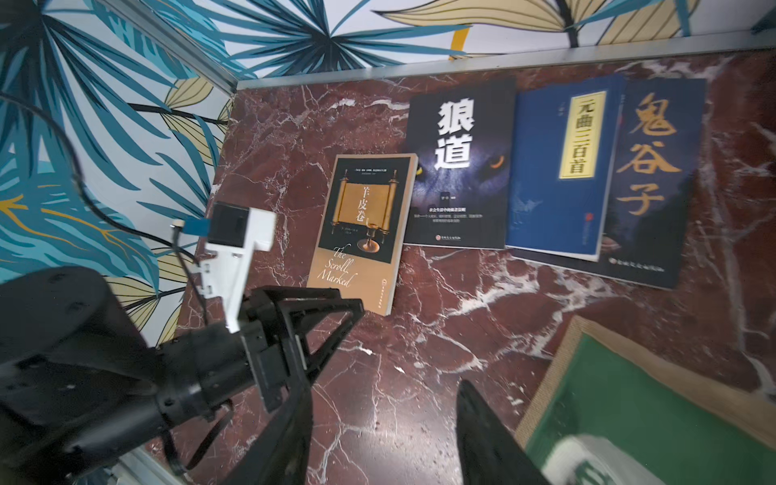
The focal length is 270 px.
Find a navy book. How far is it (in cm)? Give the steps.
Pixel: (567, 117)
Edges: (546, 252), (572, 84)
Apparent size = sqrt((572 - 546)**2 + (252 - 84)**2) = 170 px
Real size ~ 18.5 cm
Distance = focal length * real size / apparent size = 270 * 18.5 / 170 = 29.4 cm
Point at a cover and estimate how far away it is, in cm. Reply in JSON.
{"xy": [357, 253], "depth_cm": 40.0}
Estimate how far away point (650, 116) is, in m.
0.293
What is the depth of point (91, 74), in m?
0.441
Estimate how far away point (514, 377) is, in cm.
31.9
